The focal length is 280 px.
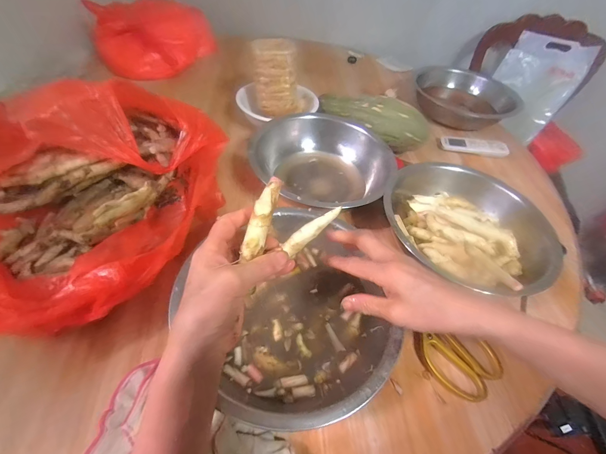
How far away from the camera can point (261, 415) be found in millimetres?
291

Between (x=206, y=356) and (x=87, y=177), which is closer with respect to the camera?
(x=206, y=356)

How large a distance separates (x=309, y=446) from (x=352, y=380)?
8.6 centimetres

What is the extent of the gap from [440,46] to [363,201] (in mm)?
886

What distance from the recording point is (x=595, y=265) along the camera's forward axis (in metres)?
1.382

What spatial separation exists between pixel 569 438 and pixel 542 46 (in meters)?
1.082

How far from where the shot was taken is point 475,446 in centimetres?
34.1

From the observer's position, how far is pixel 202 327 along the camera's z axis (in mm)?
226

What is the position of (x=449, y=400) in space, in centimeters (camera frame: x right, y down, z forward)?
(18.9, 22.4, 36.5)

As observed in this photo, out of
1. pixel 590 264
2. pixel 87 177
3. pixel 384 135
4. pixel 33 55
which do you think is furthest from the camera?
pixel 590 264

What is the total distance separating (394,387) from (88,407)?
373 mm

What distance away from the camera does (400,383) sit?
1.229 feet

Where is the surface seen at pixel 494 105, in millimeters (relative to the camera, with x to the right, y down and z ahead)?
(571, -362, 847)

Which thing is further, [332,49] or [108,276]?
[332,49]

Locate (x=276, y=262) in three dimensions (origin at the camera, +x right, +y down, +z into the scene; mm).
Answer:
(-25, 34, 276)

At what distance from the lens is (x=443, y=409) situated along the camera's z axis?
361 mm

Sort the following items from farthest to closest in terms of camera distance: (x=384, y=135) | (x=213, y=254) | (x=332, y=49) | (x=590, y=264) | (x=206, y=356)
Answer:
(x=590, y=264) > (x=332, y=49) > (x=384, y=135) > (x=213, y=254) > (x=206, y=356)

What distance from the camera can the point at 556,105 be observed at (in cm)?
92.2

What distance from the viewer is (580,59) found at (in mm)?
886

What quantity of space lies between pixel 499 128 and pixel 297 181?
589 millimetres

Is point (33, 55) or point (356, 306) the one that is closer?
point (356, 306)

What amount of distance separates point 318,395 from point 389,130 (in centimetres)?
52.8

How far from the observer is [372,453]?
13.02 inches
